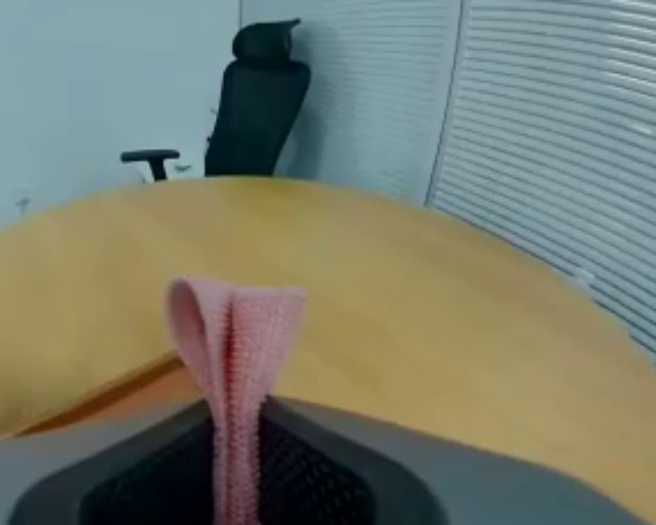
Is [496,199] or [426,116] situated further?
[426,116]

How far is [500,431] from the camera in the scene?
0.299 metres

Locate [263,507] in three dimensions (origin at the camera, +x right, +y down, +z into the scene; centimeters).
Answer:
(-1.6, 7.3, 9.1)

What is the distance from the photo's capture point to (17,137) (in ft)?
3.822

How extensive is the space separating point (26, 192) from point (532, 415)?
203.3 cm

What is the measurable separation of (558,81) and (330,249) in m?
0.560

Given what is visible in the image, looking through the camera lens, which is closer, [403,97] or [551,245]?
[551,245]

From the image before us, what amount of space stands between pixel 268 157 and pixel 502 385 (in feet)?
3.329

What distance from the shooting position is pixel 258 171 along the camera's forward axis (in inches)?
46.82

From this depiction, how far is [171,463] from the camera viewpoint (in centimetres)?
7.0

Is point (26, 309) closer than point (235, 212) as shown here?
Yes

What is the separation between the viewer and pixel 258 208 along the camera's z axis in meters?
0.627

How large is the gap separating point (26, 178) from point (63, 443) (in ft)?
6.322

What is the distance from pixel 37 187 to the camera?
4.409 feet

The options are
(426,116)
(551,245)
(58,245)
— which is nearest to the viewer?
(58,245)

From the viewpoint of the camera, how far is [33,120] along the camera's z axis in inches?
46.35

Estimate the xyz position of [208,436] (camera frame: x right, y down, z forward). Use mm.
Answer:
(-30, 48, 85)

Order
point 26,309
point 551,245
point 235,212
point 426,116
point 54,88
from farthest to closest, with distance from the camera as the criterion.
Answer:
point 54,88 > point 426,116 > point 551,245 > point 235,212 > point 26,309

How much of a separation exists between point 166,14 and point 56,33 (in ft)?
1.733

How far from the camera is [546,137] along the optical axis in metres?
0.648

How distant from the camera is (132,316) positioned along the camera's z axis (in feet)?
1.095

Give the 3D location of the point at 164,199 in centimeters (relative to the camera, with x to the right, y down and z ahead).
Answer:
(-30.9, -12.0, 60.6)

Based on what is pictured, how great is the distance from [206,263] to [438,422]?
1.080ft
